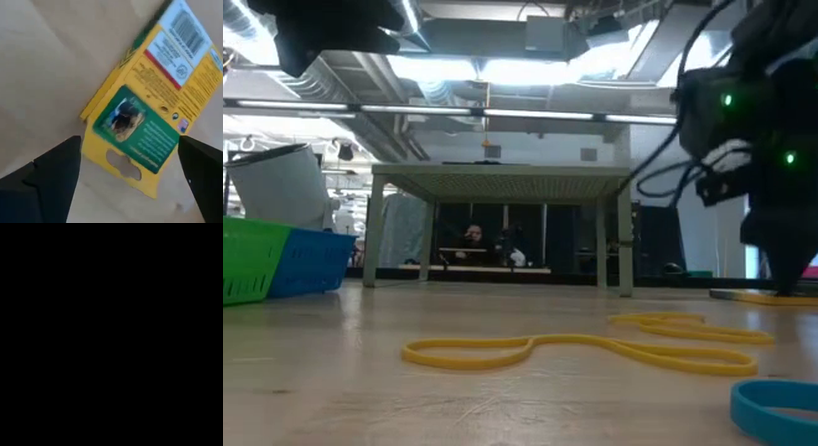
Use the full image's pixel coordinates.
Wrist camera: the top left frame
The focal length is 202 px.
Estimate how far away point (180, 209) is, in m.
0.178
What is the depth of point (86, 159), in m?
0.128
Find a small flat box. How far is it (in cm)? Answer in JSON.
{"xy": [154, 105], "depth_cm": 13.1}
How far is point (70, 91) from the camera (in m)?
0.116
